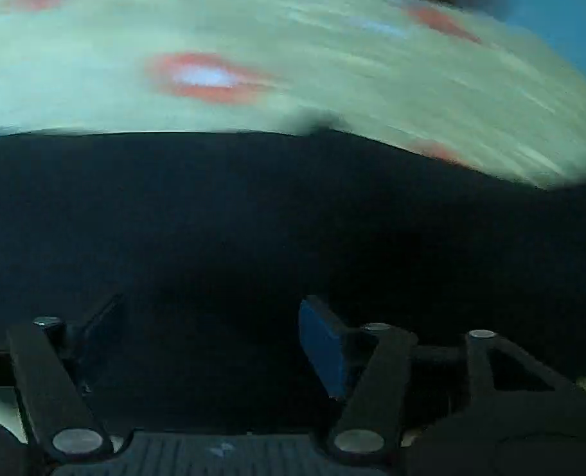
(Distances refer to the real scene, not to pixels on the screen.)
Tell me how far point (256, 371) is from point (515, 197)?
8.96 inches

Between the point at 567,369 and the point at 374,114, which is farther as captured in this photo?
the point at 374,114

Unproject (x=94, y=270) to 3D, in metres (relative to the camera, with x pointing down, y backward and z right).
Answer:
(0.017, -0.216, -0.094)

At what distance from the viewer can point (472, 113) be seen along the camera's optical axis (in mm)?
431

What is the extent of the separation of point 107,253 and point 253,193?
8.6cm

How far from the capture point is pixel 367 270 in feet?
0.812

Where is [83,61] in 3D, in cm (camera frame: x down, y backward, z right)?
(-14.9, -36.3, -17.5)

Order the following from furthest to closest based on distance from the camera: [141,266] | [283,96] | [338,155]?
[283,96]
[338,155]
[141,266]

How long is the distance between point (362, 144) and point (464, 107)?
0.612ft

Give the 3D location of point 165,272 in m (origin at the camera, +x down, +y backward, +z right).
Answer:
(0.017, -0.223, -0.060)

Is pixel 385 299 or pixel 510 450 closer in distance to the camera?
pixel 510 450

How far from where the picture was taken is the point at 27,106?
0.303 meters

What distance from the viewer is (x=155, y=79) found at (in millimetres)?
363

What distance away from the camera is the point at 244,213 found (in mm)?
254

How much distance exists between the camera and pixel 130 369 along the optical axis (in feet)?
0.597

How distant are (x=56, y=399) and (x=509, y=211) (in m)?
0.305

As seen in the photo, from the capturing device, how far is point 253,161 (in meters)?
0.283

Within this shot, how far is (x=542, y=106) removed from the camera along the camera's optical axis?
48.6 cm

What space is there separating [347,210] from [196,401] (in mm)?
137

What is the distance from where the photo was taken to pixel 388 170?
29.7cm

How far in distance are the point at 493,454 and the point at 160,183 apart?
234 mm

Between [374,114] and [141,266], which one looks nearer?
[141,266]

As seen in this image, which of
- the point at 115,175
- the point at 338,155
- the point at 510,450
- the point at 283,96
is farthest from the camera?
the point at 283,96
